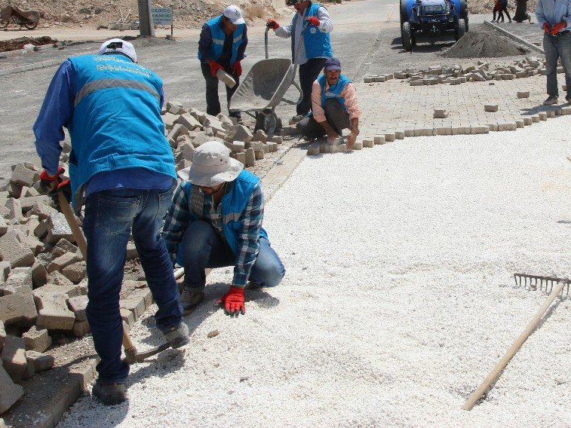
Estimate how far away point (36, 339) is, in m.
3.756
